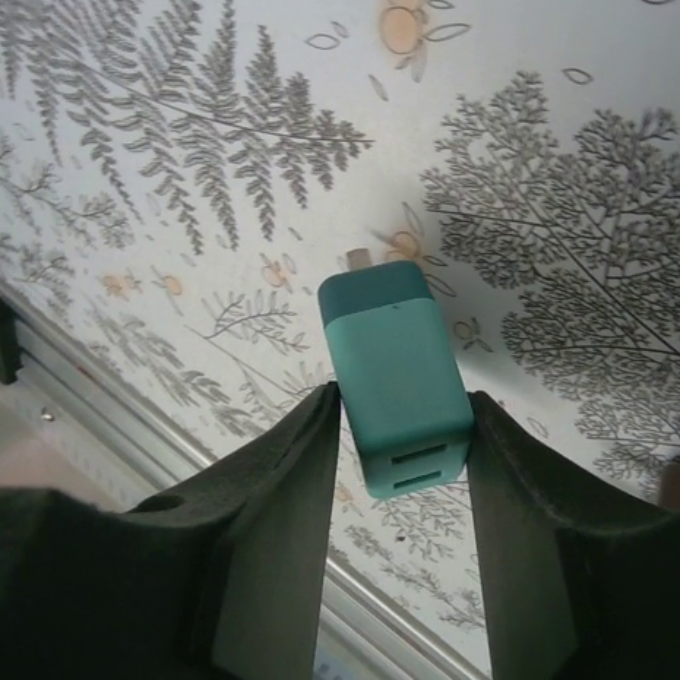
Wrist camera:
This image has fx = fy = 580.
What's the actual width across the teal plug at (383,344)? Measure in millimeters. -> I'd say 26 mm.
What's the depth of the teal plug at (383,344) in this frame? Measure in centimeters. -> 12.9 cm or so.
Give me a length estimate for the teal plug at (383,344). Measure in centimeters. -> 5.5 cm end to end.
